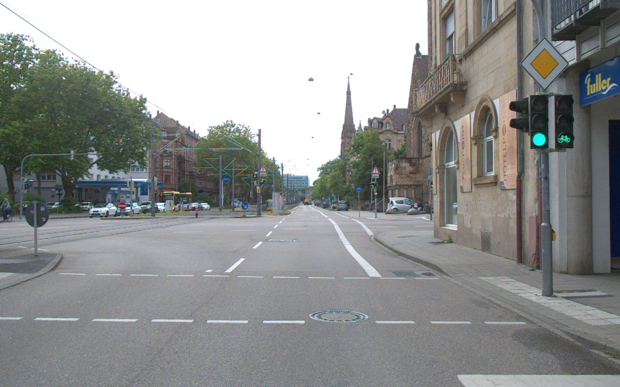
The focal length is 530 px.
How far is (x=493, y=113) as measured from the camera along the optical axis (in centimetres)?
1385

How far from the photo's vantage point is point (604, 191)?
10678 millimetres

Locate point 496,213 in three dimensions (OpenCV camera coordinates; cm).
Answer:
(482, 50, 1376)

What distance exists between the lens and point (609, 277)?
986cm

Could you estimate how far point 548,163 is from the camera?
1119cm

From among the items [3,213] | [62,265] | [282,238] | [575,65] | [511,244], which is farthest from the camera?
[3,213]

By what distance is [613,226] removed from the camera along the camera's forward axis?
1070 centimetres

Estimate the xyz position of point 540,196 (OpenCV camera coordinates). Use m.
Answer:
(4.87, 0.07, 11.26)

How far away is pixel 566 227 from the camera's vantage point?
10699 mm

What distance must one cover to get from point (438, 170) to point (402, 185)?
51.5 m

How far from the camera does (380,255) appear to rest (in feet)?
51.4

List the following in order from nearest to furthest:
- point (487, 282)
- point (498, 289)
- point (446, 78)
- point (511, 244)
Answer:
point (498, 289), point (487, 282), point (511, 244), point (446, 78)

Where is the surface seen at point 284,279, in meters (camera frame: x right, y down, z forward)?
(-0.49, 1.57, 10.26)

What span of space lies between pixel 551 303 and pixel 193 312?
5.19m

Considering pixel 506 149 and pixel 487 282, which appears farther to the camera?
pixel 506 149

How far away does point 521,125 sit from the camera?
848 centimetres

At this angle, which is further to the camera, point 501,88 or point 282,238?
point 282,238

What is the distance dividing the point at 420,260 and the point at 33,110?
67.7 meters

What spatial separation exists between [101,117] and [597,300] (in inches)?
2855

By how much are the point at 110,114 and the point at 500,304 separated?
67.8 m

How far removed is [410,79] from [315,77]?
4403cm

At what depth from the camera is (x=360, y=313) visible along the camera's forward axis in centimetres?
710

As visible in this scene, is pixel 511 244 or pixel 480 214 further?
pixel 480 214
